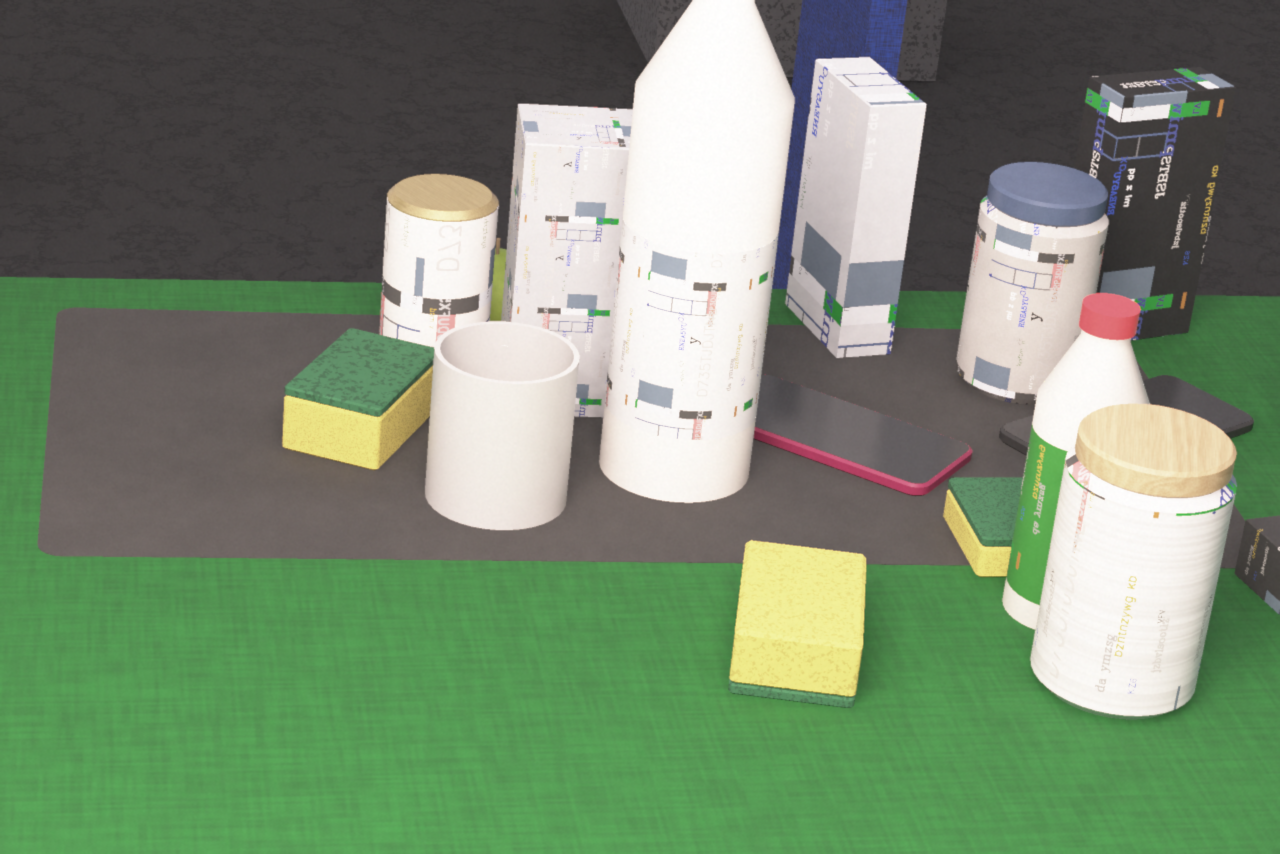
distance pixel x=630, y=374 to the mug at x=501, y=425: 9cm
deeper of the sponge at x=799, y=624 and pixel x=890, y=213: pixel x=890, y=213
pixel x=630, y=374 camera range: 164cm
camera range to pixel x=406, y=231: 170cm
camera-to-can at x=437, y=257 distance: 170cm
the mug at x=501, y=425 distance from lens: 158cm
